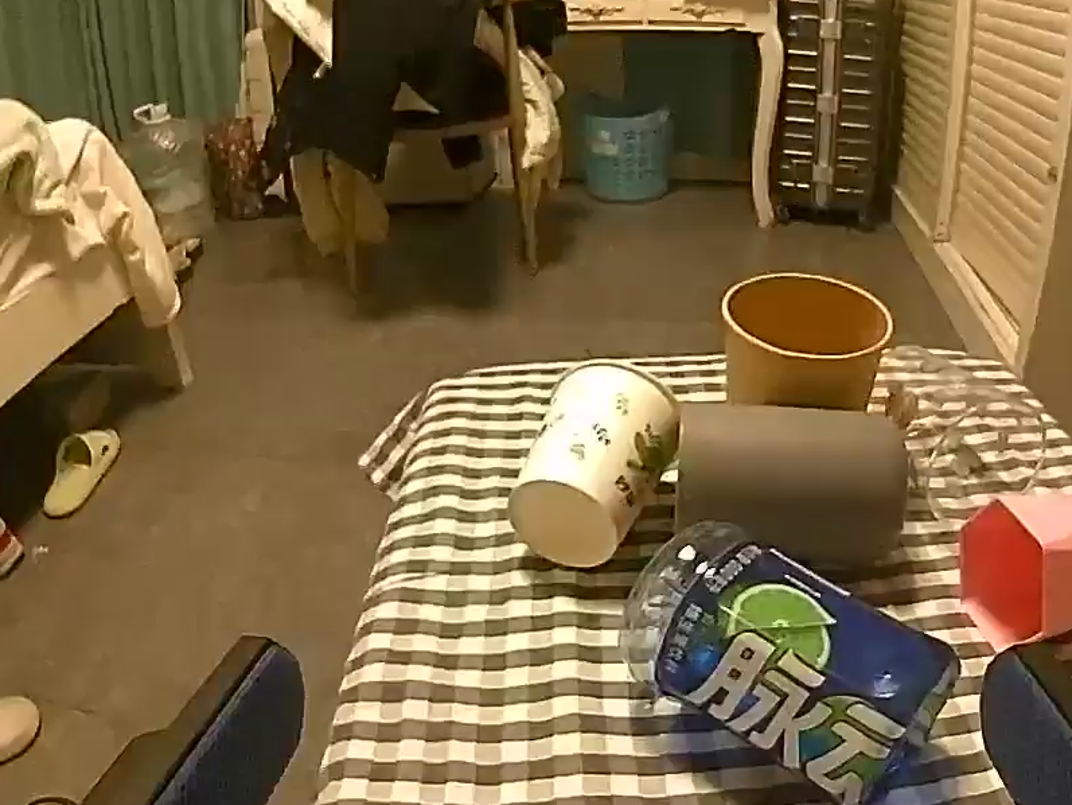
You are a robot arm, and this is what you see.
**If someone who confuses left with right were asked to point at the object on the right here, which would they point at, the brown cup at <830, 325> or the white paper cup at <605, 440>?**
the white paper cup

**Which direction, left or right from the camera's perspective, does the white paper cup at <605, 440> travel if someone pushes it directly toward the brown cup at <830, 325>?**
right

**Were both items moved onto the same ray from the camera without changing their distances, which would be the occluded one, the pink cup at <1047, 562> or the brown cup at <830, 325>?**
the brown cup

**Bucketing x into two bins where bin 0 is the right half, which does the pink cup at <1047, 562> fall in, column 1 or column 0?**
column 0

